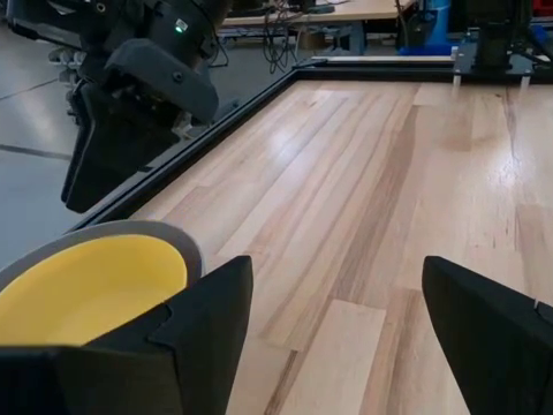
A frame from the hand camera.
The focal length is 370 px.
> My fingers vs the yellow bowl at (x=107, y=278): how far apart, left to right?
Left: 16.2 cm
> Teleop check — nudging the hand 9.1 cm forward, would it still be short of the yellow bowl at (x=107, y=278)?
Yes
